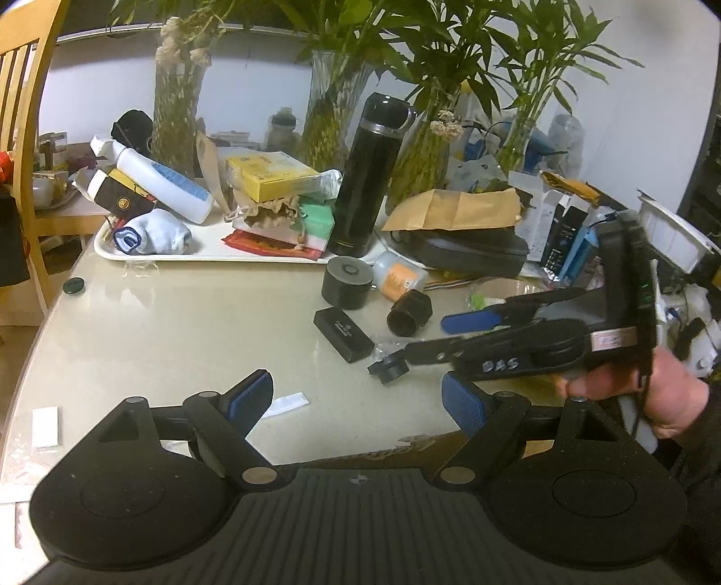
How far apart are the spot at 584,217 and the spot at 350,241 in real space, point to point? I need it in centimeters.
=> 50.6 cm.
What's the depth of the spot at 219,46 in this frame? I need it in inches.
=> 28.6 in.
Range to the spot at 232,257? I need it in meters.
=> 0.395 m.
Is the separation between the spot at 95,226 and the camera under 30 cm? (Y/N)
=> N.
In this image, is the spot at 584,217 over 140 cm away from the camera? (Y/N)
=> N.
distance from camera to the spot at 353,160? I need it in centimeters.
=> 42.5 cm.
